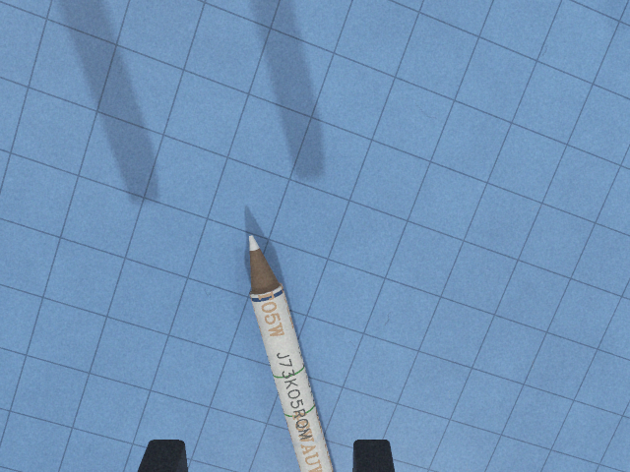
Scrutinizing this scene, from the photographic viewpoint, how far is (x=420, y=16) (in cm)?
14.2

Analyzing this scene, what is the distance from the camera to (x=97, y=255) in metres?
0.147

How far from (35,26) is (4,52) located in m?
0.010

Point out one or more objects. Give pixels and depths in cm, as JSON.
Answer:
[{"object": "pen", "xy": [286, 365], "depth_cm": 14.7}]

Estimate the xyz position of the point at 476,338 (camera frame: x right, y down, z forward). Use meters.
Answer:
(0.048, 0.030, 0.160)

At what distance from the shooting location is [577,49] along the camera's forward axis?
14.7cm

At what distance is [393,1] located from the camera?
0.141 meters

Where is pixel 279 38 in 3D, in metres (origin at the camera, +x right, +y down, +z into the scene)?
(-0.009, -0.051, 0.140)

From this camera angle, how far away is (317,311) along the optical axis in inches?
6.09

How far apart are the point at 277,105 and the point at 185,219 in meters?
0.039

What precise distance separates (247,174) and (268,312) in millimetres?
37

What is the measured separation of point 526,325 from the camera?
0.528 feet

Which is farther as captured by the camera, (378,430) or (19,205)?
(378,430)

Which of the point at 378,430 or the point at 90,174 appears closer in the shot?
the point at 90,174

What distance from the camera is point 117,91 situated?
0.457 feet

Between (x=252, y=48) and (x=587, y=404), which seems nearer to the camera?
(x=252, y=48)

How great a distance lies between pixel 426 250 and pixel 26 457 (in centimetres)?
12.9

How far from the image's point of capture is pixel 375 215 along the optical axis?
0.151 m
